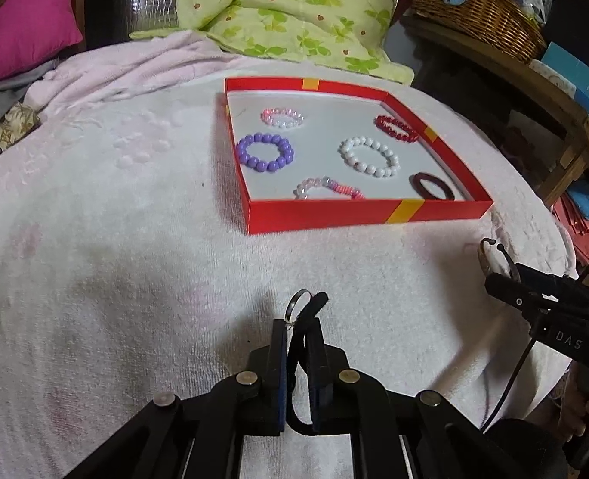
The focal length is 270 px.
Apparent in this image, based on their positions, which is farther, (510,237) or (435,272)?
(510,237)

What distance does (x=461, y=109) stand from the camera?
2.807 ft

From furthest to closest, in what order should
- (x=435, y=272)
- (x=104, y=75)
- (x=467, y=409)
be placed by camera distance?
(x=104, y=75) > (x=435, y=272) > (x=467, y=409)

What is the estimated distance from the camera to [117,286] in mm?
139

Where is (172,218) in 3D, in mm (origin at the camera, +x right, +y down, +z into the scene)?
(-90, -17, 182)

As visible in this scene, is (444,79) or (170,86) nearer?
(170,86)

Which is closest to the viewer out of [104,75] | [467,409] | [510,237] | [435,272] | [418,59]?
[467,409]

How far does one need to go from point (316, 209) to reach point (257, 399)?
130 mm

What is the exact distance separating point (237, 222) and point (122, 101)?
0.358 meters

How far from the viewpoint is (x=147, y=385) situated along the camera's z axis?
110mm

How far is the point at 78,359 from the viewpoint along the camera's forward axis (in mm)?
106

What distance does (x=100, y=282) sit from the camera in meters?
0.138

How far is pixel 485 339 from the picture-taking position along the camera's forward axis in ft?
0.516

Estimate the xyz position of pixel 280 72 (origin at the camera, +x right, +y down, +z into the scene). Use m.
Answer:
(-0.028, -0.343, 0.463)

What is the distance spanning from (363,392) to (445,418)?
0.083ft

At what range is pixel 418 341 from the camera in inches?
6.00

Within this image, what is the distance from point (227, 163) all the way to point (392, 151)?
0.621 ft

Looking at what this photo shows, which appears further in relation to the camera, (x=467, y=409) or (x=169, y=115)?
(x=169, y=115)

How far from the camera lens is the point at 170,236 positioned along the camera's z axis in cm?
17.1

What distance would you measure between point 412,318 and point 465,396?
0.074 metres

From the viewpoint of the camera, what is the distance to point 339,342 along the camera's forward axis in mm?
146

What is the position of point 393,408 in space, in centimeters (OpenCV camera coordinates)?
(2.6, 4.4, 5.6)

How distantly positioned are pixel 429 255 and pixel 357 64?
0.618 meters
